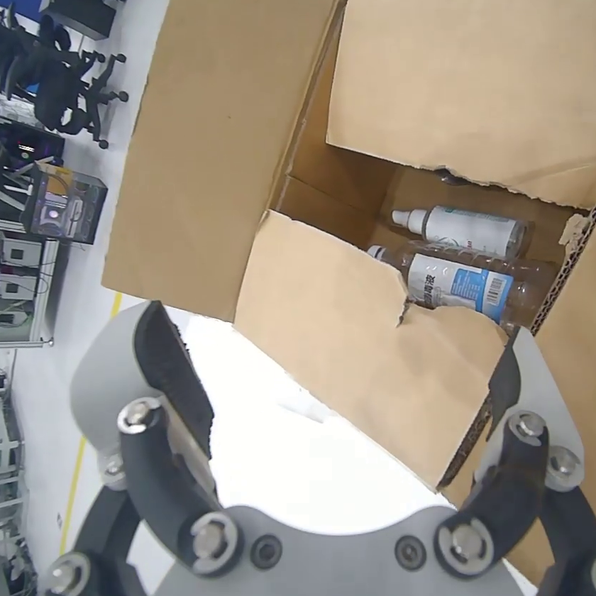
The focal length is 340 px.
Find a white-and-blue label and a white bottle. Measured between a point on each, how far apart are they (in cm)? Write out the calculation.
White-and-blue label: at (438, 282), depth ≈ 31.0 cm
White bottle: at (485, 233), depth ≈ 31.4 cm
Difference across the image ≈ 6.5 cm
Depth difference = 31.4 − 31.0 = 0.4 cm
Total distance = √(difference across the image² + depth difference²) = √(6.5² + 0.4²) = 6.5 cm
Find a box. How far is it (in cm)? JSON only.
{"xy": [592, 103], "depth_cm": 17.5}
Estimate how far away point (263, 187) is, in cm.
29.4
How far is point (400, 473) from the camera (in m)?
0.40
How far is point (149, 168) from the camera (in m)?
0.27
